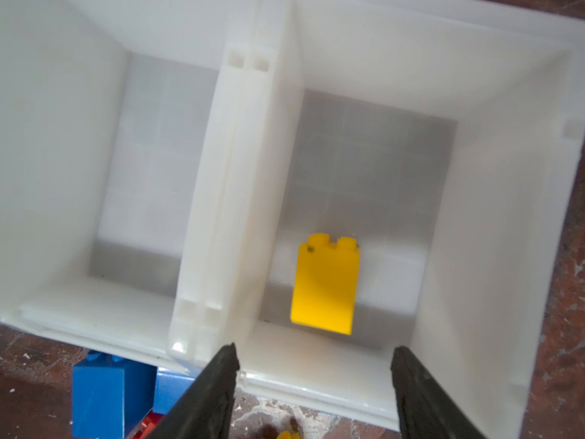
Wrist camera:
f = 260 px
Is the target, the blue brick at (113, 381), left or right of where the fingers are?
left
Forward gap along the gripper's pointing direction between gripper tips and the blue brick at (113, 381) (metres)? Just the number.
0.034
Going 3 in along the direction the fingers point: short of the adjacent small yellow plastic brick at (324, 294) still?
Nope.
